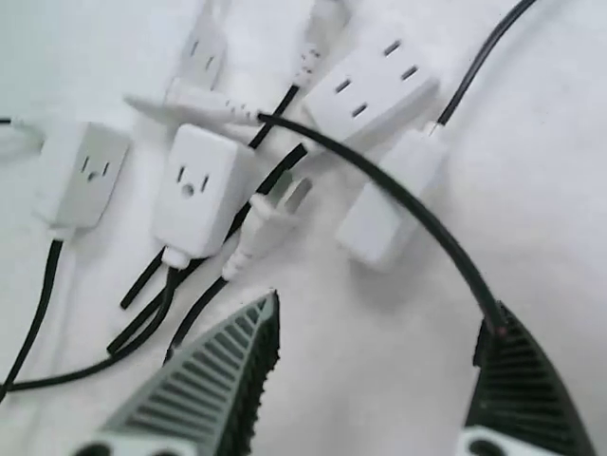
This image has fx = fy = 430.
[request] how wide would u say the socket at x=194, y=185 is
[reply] 31 millimeters
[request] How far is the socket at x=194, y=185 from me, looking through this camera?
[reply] 160 millimeters
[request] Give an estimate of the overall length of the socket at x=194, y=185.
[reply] 47 millimeters
